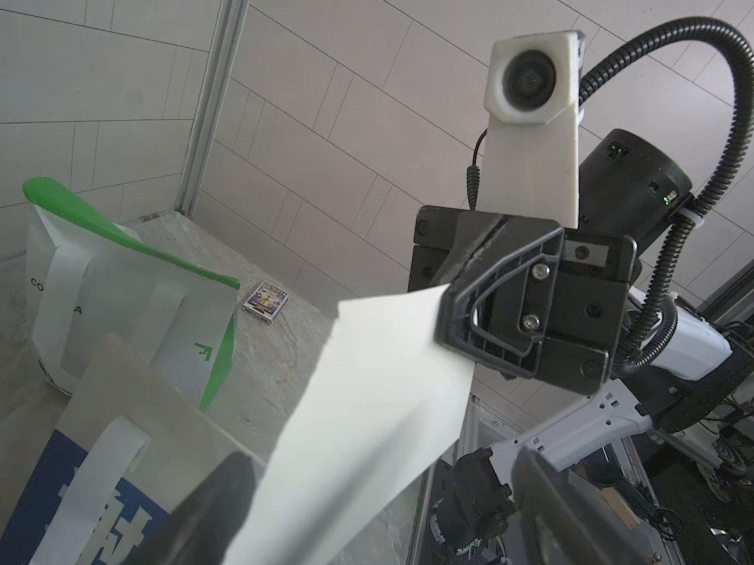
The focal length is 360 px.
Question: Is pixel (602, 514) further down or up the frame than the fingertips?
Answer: Down.

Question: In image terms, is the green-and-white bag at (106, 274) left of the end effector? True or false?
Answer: True.

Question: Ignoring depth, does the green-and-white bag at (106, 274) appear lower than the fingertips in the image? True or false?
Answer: False.

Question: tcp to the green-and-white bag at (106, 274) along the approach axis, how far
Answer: 23.2 cm.

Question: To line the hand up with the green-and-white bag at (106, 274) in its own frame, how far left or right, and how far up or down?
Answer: 26.0 cm to the left, 7.8 cm down.

